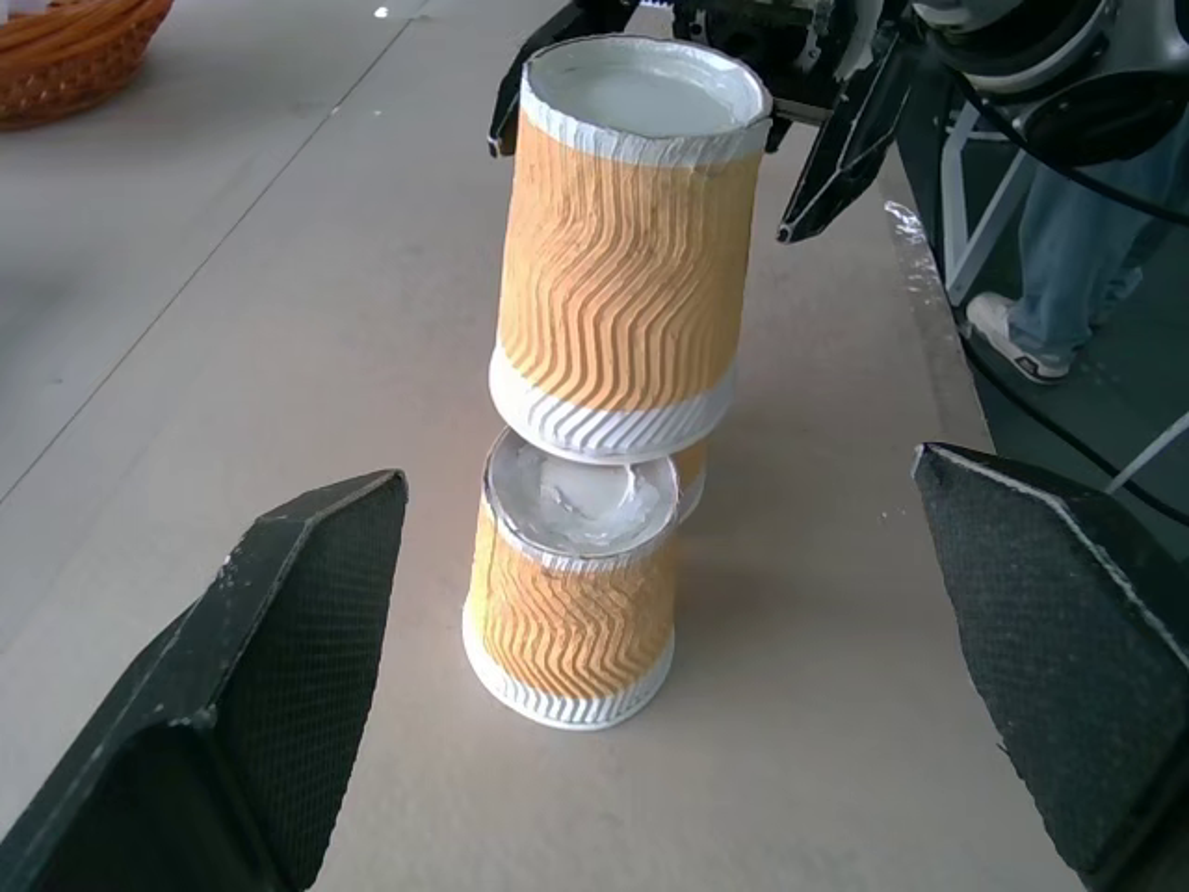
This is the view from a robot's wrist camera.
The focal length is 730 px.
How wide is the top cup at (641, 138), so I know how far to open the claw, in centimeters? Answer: 5.3 centimeters
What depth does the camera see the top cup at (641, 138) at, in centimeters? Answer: 13.5 centimeters
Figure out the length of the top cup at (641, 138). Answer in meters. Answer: 0.097 meters
